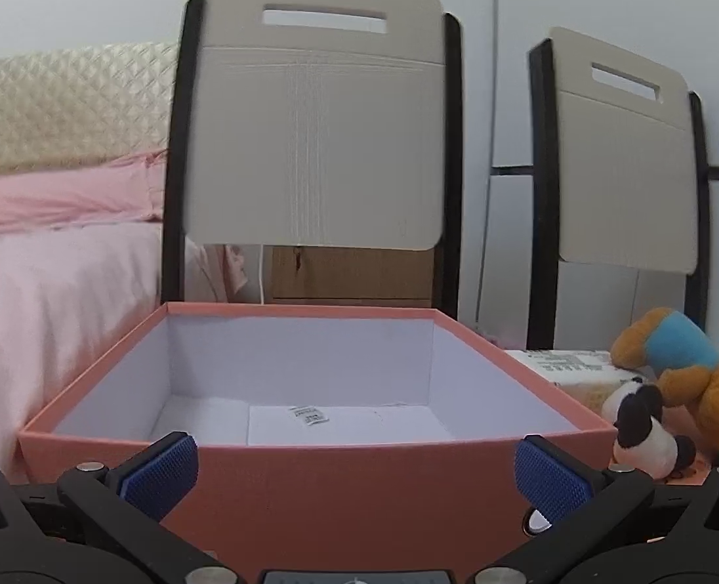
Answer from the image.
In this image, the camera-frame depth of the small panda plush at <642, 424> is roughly 0.315 metres.
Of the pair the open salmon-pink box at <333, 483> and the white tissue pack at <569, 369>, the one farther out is the white tissue pack.
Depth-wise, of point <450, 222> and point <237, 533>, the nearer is point <237, 533>.
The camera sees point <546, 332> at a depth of 0.591 metres.
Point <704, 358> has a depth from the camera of 0.364 metres.
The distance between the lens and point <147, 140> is 1.181 metres.
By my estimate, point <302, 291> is 0.994 metres from the camera.
